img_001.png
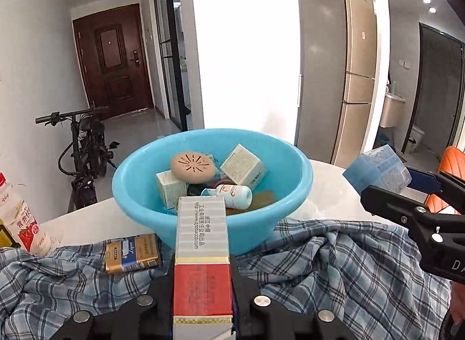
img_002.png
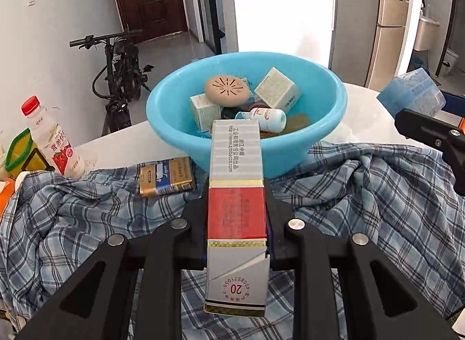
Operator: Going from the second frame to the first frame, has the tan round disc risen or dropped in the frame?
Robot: dropped
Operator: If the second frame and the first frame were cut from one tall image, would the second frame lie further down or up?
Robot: down
